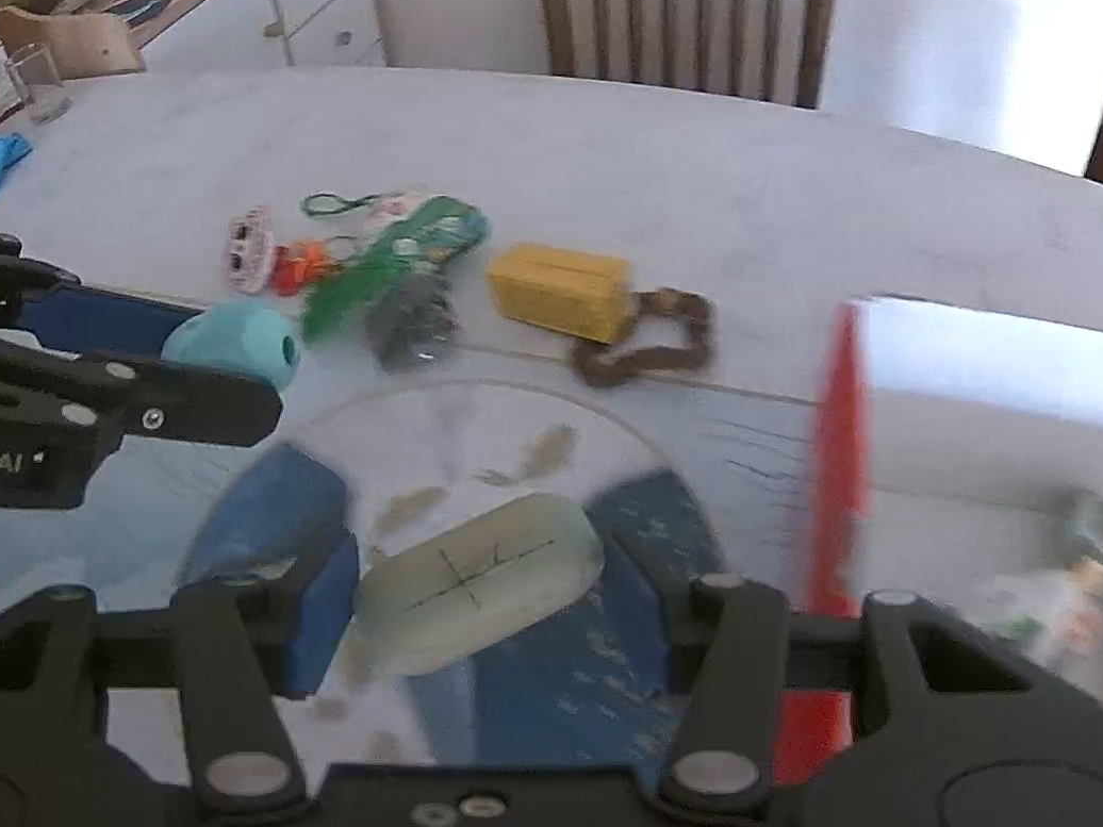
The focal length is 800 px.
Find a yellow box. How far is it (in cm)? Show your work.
Position in the image: (563, 291)
Opposite edges: (486, 272), (632, 305)
Apparent size = √((632 − 486)² + (305 − 272)²) = 150 px
Physical size ≈ 7.8 cm
Distance from the camera = focal length × physical size / apparent size = 800 × 7.8 / 150 = 41.6 cm
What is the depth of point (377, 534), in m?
0.349
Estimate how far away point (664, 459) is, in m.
0.359
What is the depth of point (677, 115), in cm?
56.0
